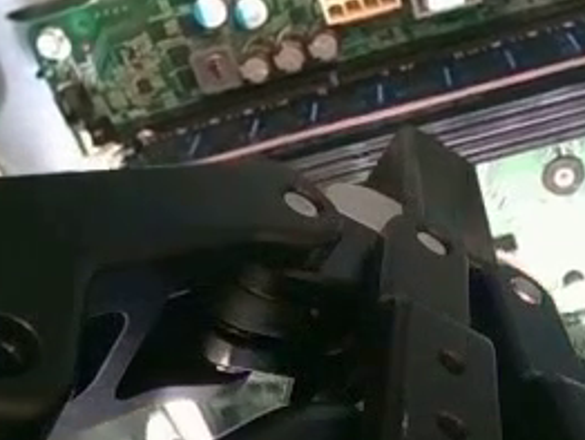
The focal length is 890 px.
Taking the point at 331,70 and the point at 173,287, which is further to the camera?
the point at 331,70

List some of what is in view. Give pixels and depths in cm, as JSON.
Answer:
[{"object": "ram", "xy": [418, 79], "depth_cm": 20.6}]

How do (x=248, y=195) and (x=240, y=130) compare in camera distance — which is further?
(x=240, y=130)

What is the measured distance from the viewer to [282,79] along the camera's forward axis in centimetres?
22.4

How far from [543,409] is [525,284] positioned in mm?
33

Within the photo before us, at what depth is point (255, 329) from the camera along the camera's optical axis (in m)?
0.112

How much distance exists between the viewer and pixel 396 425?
7.8 cm

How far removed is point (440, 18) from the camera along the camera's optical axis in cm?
21.6

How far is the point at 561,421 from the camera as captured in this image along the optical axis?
9.0cm

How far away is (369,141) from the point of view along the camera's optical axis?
228 mm

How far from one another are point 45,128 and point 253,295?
0.160 m

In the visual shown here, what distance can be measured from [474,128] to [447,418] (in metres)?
0.157

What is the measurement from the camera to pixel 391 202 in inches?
5.25

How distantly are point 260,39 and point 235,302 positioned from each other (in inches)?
4.95

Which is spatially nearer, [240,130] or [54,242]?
[54,242]

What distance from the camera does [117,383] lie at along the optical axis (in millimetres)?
101

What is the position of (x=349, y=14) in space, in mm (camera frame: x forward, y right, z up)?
(209, 14, 49)

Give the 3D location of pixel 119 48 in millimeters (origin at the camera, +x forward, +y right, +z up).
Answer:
(231, -44, 44)
